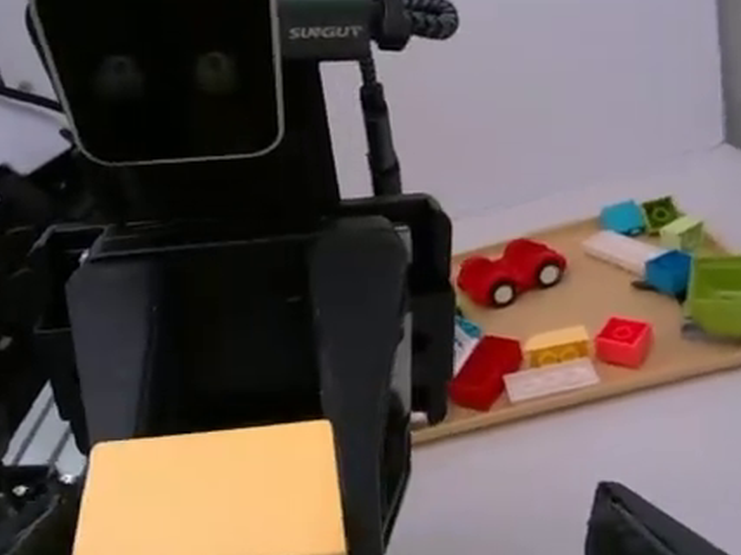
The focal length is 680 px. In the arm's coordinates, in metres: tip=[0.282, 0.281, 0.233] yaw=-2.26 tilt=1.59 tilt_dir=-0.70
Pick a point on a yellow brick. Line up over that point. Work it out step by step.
Yellow brick: pixel (210, 502)
Where the gripper would land: (336, 524)
Gap right in the picture ≈ -0.012 m
Gap up in the picture ≈ -0.007 m (measured parallel to the ground, though from here the point appears above the landing spot)
Picture right, in the arm's axes = (cos(yaw), sin(yaw)) = (cos(-2.26), sin(-2.26)) = (-0.636, -0.772)
Picture up, in the arm's axes = (-sin(yaw), cos(yaw)) = (0.772, -0.636)
Move = gap right × picture right + gap up × picture up = -0.012 × (-0.636, -0.772) + (-0.007) × (0.772, -0.636) = (0.002, 0.014) m
New position = tip + move = (0.282, 0.281) + (0.002, 0.014) = (0.284, 0.295) m
Distance to move = √(0.002² + 0.014²) = 0.014 m
Lined up before the move (within 0.02 m)? 0.014 < 0.02, so yes
